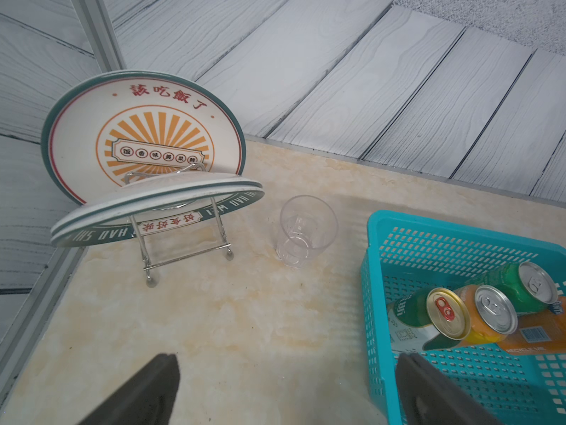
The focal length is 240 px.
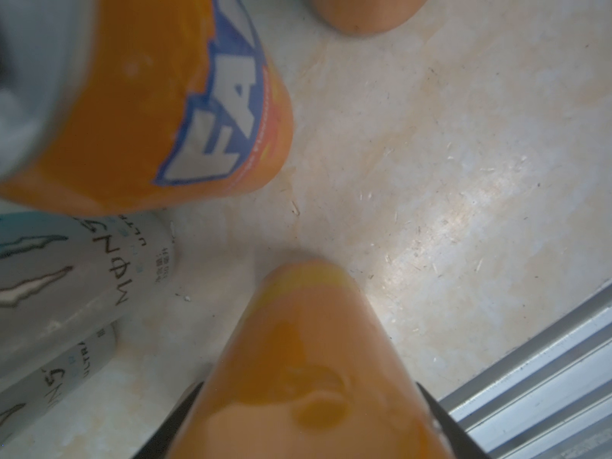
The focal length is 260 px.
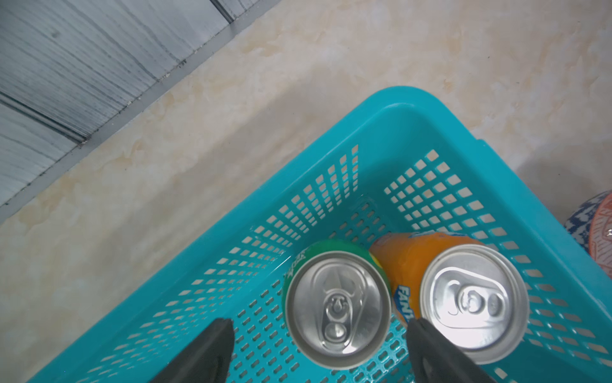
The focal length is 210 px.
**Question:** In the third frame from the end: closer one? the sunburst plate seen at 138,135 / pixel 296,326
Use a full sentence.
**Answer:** Measured from the camera, the closer of the sunburst plate seen at 138,135 and pixel 296,326 is the sunburst plate seen at 138,135.

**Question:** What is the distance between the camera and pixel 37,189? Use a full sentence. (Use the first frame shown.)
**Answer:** Pixel 37,189 appears at a camera distance of 0.320 metres.

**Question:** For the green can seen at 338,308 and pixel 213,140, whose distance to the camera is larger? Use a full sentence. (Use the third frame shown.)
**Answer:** Of the two, the green can seen at 338,308 and pixel 213,140, the farther is pixel 213,140.

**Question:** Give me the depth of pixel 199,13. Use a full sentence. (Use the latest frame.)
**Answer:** In camera coordinates, pixel 199,13 has a depth of 0.241 metres.

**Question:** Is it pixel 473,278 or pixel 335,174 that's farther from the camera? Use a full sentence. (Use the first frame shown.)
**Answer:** Between pixel 473,278 and pixel 335,174, the greater distance from the camera belongs to pixel 335,174.

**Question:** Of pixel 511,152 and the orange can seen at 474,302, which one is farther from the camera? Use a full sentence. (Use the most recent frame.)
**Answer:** Given the orange can seen at 474,302 and pixel 511,152, the farther one from the lens is pixel 511,152.

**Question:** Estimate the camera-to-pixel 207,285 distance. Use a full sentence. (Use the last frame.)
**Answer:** Pixel 207,285 lies at roughly 0.155 metres from the camera.

